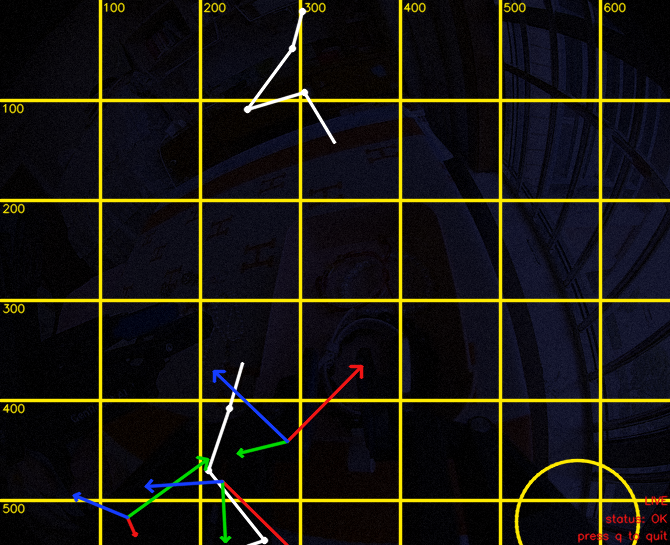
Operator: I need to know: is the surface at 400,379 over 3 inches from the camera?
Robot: Yes.
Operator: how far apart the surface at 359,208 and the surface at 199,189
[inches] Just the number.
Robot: 17.8
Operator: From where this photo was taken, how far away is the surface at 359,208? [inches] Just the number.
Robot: 8.2
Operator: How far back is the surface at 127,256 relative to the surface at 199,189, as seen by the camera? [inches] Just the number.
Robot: 35.5
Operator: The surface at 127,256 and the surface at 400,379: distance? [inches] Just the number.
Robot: 78.6
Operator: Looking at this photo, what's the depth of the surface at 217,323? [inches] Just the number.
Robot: 10.1
